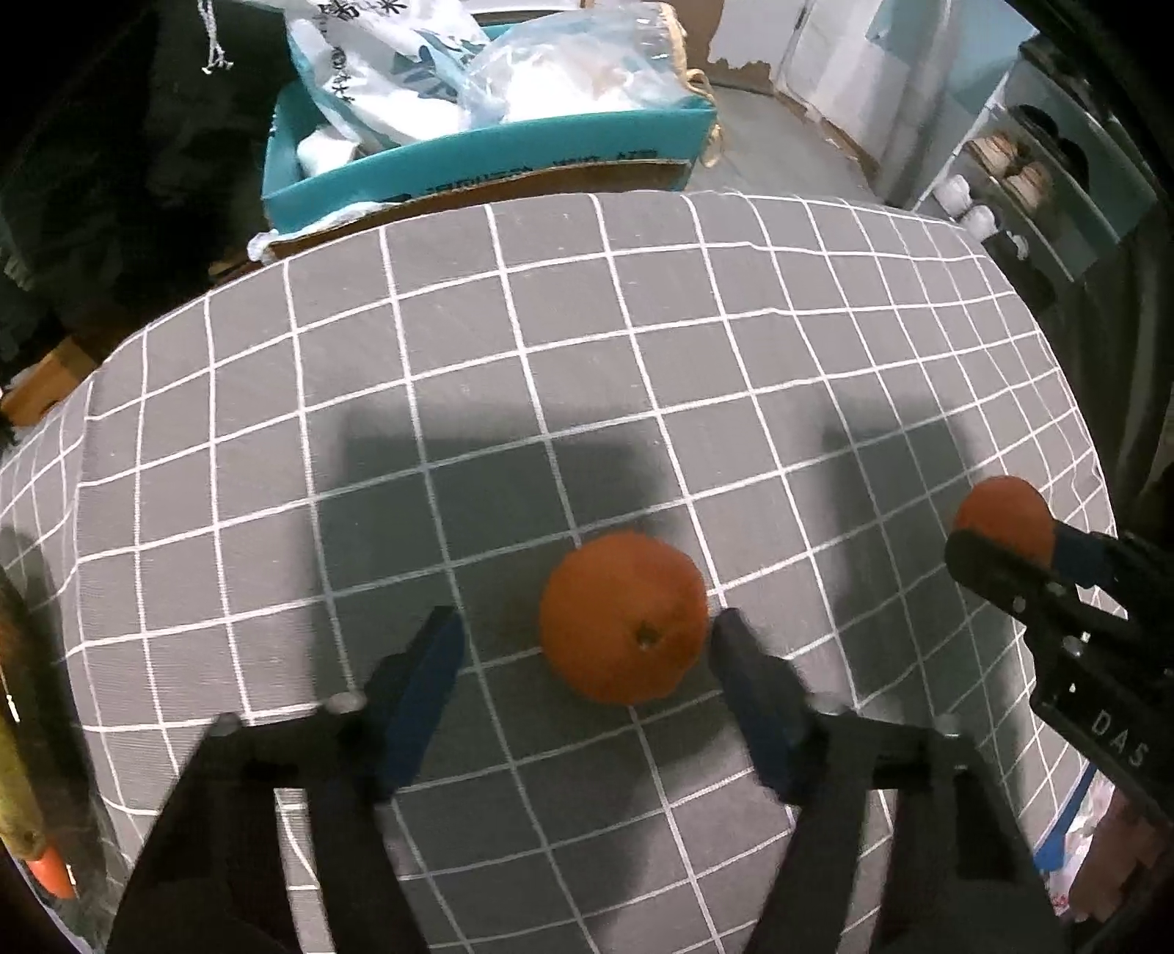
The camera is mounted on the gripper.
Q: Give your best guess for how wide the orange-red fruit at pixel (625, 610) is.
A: ~4.1 cm
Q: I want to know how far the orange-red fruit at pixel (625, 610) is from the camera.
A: ~9.8 cm
